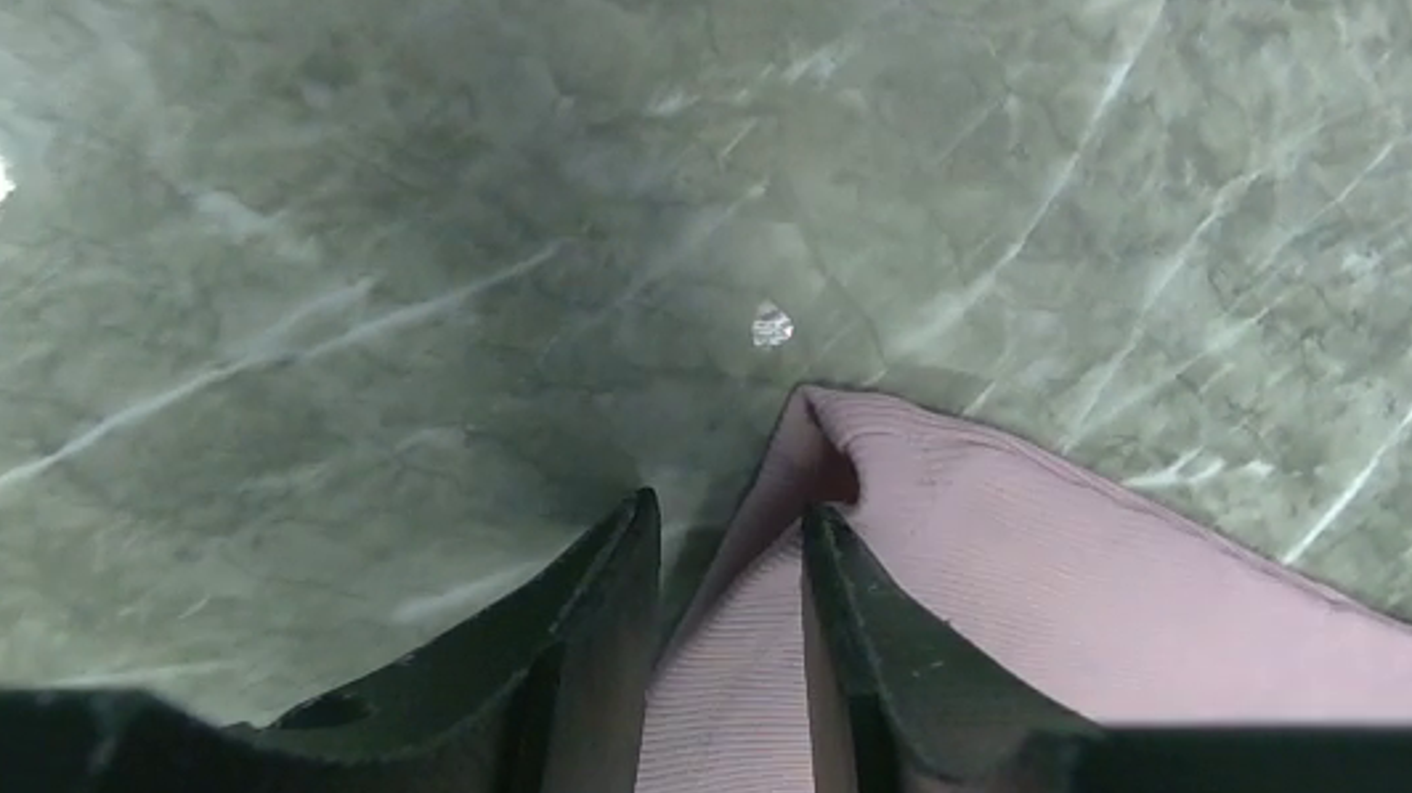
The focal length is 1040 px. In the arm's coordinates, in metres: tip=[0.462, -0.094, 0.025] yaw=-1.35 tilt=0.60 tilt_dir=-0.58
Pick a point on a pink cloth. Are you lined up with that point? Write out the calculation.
Pink cloth: at (1118, 606)
Where the gripper would land, going straight down: (703, 491)
Error right in the picture ≈ 0.090 m
Error up in the picture ≈ -0.051 m
Picture right, in the arm's axes = (cos(yaw), sin(yaw)) = (cos(-1.35), sin(-1.35)) = (0.219, -0.976)
Picture up, in the arm's axes = (-sin(yaw), cos(yaw)) = (0.976, 0.219)
Move = error right · picture right + error up · picture up = 0.090 · (0.219, -0.976) + (-0.051) · (0.976, 0.219) = (-0.030, -0.099) m
New position = tip + move = (0.462, -0.094) + (-0.030, -0.099) = (0.432, -0.193) m
Distance to move = √((-0.030)² + (-0.099)²) = 0.103 m
Lined up (within 0.02 m)? 0.103 ≥ 0.02, so no
